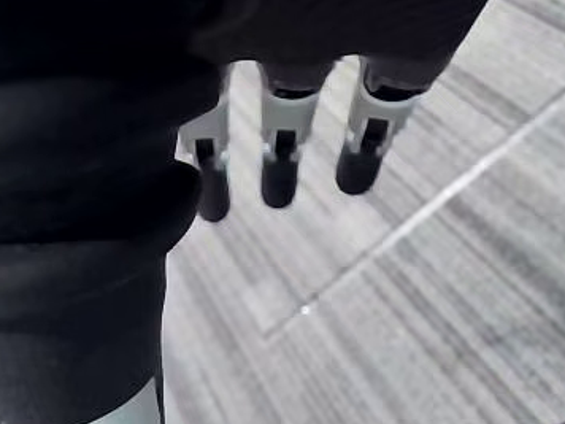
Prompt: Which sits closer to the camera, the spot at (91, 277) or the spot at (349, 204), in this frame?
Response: spot at (91, 277)

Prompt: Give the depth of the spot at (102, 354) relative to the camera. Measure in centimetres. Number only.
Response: 6.2

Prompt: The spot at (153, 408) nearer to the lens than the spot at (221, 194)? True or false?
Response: True.

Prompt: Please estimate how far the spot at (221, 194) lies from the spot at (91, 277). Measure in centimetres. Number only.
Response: 11.6

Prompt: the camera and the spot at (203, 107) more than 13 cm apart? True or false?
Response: False.

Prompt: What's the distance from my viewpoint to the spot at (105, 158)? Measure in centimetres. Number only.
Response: 5.0

